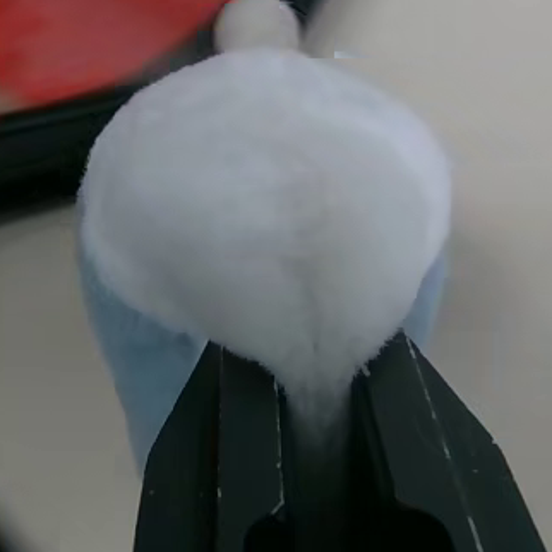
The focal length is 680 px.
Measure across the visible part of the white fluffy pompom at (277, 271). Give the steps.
Actual span ≈ 4.5 cm
Edge pixels: (216, 53), (319, 419)
Span in pixels = √((319 - 216)² + (419 - 53)²) = 380 px
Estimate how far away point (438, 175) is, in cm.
8.6
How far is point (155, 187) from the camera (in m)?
0.076
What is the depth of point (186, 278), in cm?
7.4
